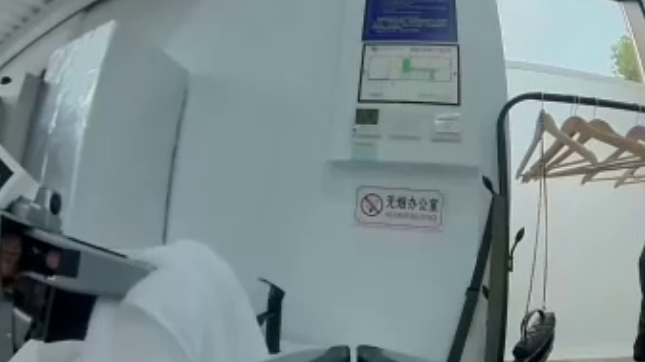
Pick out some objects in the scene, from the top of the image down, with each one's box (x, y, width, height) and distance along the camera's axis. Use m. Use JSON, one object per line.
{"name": "wooden clothes hanger", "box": [517, 111, 80, 71], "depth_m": 0.662}
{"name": "no smoking sign", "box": [354, 188, 90, 42], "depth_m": 0.828}

